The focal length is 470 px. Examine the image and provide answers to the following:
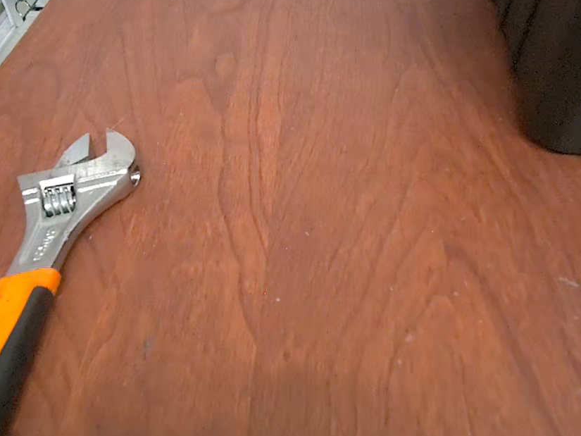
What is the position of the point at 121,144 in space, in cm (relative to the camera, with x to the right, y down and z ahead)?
(-9.1, -3.6, 24.7)

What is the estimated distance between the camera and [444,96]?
29.3 centimetres

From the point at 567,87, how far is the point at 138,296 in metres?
0.21

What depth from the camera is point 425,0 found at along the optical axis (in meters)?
0.36

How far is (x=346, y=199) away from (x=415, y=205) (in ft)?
0.11

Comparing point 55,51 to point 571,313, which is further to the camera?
point 55,51

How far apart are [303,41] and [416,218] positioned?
163 millimetres

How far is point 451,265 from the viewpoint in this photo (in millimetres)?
211

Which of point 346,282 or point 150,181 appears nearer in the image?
point 346,282

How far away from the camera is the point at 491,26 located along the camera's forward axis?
33.6 cm

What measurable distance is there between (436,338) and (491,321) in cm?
2.4

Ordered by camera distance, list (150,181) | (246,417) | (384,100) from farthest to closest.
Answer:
(384,100)
(150,181)
(246,417)

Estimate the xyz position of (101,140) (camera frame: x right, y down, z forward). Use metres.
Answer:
(-0.112, -0.042, 0.272)

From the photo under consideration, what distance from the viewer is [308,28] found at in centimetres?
34.5

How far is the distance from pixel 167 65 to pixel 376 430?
0.26 metres

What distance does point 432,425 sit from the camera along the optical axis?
0.17 metres

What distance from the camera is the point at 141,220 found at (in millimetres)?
230

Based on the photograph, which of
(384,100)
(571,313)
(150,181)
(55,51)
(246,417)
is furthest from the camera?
(55,51)

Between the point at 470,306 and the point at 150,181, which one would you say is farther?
the point at 150,181

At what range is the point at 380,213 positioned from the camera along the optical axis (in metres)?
0.23

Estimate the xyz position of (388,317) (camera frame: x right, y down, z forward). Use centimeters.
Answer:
(3.9, 3.8, 19.5)

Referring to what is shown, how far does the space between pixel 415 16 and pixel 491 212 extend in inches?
6.81

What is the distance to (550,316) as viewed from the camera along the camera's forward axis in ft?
0.64
